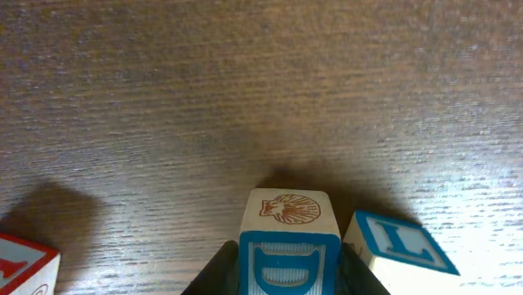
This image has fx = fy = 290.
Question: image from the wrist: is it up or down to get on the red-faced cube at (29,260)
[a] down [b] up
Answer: a

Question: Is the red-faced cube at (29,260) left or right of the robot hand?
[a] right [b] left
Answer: b

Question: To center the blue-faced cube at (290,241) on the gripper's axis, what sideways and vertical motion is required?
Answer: Right by 0.1 cm, up by 1.3 cm

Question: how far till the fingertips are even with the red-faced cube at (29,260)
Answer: 1.3 cm

